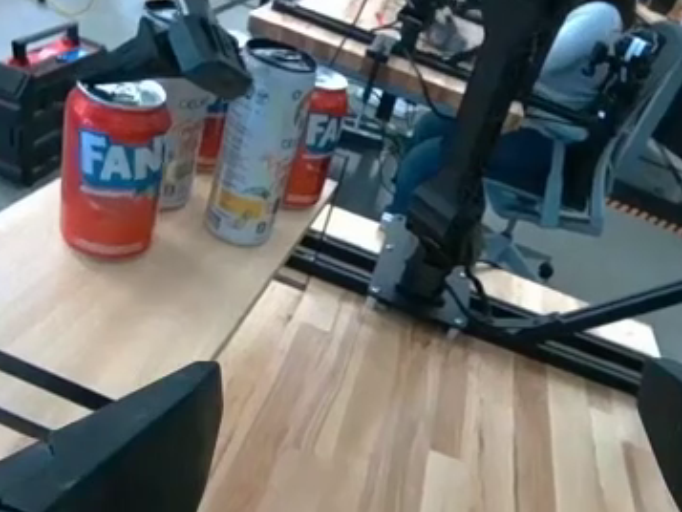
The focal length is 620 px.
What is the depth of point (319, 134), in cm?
53.8
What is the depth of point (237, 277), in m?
0.481
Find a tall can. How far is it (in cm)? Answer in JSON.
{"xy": [327, 104], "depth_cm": 52.6}
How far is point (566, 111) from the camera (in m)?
1.846
